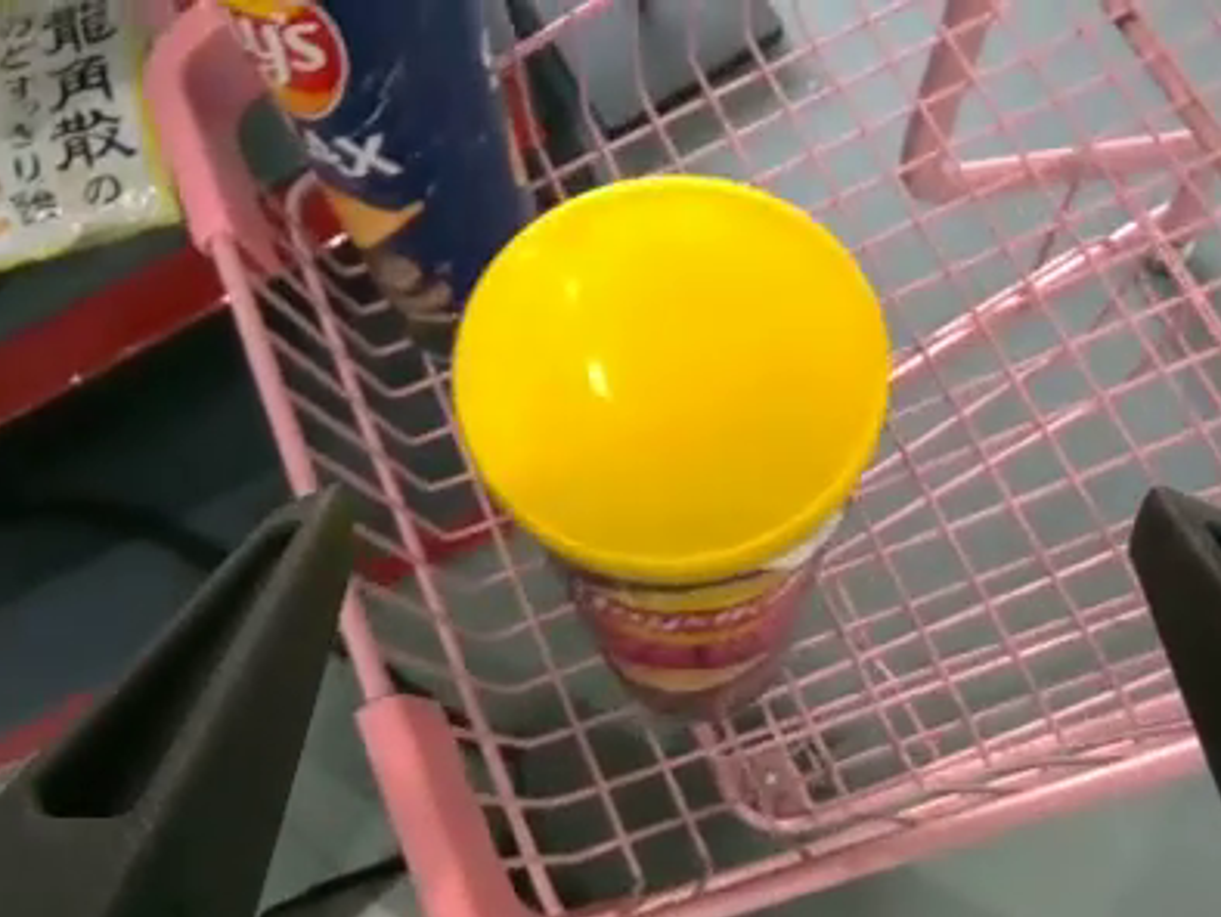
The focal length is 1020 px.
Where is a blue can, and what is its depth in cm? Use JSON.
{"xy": [370, 63], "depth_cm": 24.9}
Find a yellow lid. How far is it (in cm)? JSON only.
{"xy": [674, 342], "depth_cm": 15.6}
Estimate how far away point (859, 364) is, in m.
0.157
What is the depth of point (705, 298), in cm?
15.7
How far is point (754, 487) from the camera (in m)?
0.153
